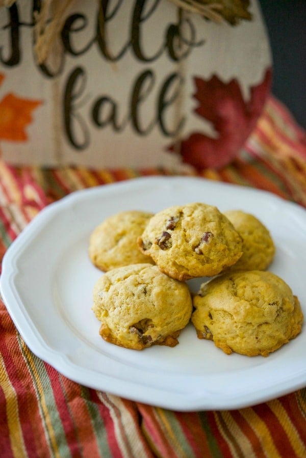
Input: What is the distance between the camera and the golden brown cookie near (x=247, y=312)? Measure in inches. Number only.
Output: 17.2
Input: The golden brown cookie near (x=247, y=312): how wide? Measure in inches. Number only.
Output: 2.5
